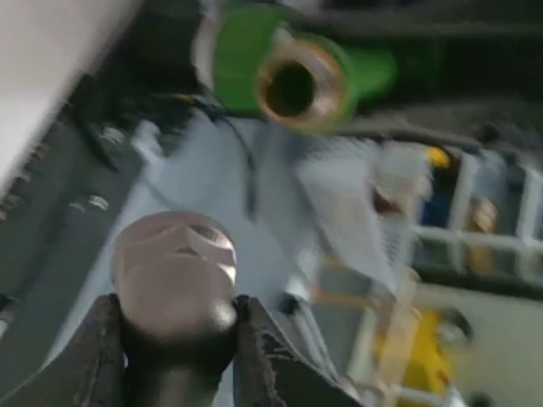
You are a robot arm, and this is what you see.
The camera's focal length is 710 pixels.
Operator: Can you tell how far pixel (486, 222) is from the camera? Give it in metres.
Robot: 4.54 m
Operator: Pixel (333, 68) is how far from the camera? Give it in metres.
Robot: 0.20 m
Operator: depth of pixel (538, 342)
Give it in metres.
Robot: 4.52 m
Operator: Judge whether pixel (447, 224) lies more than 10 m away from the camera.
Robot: nope
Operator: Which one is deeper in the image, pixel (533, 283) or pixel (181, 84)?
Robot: pixel (533, 283)
